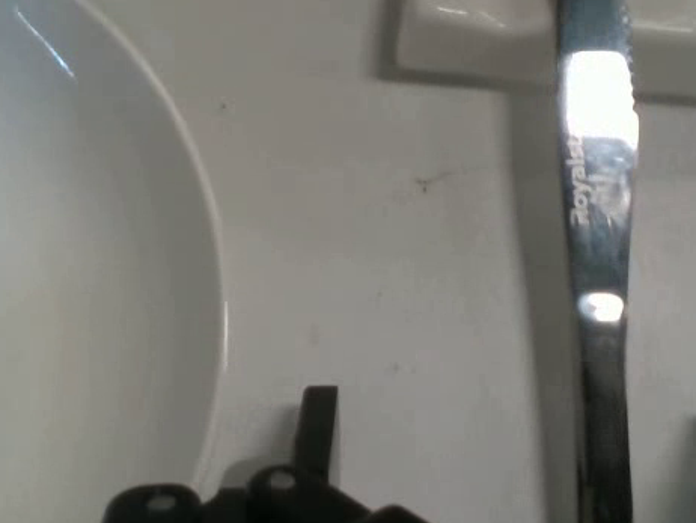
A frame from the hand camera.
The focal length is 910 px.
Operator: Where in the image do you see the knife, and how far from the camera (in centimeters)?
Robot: (598, 205), 19.4cm
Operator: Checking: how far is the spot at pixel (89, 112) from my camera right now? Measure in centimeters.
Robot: Approximately 19.2cm.
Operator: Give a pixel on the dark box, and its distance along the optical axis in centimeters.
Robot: Not in view.
